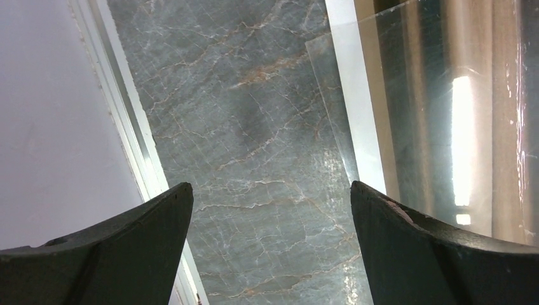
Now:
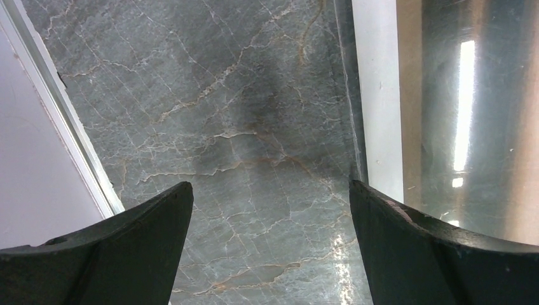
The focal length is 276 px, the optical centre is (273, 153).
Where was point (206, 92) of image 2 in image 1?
[252, 154]
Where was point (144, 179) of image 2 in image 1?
[202, 208]
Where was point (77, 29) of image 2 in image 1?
[171, 110]
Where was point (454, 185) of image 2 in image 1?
hidden
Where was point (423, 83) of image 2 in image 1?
[394, 157]
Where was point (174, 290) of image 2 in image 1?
[213, 294]
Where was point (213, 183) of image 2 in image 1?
[252, 213]
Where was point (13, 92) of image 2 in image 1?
[109, 140]
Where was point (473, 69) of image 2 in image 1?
[424, 150]
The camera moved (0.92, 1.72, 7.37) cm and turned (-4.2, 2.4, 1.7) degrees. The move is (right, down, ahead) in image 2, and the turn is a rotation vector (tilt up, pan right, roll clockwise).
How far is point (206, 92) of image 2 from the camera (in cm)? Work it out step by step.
In image 1: (252, 154)
Lens distortion: small
Corrected for the turn = (252, 154) rotated by (4.2, -2.4, -1.7) degrees = (240, 134)
Disparity in y = 134 - 92 = 42 px
Pixels from centre = 134 - 153 = -19 px
Depth = (focal length · move down - pixels from centre · move ahead) / disparity = (276 · 1.72 - (-19) · 7.37) / 42 = (474.72 - (-140.03)) / 42 = 614.75 / 42 = 14.6 cm
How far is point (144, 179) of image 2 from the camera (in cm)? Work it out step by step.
In image 1: (202, 208)
Lens distortion: small
Corrected for the turn = (202, 208) rotated by (4.2, -2.4, -1.7) degrees = (192, 190)
Disparity in x = 192 - 144 = 48 px
Pixels from centre = 192 - 273 = -81 px
Depth = (focal length · move right - pixels from centre · move ahead) / disparity = (276 · 0.92 - (-81) · 7.37) / 48 = (253.92 - (-596.97)) / 48 = 850.89 / 48 = 17.7 cm
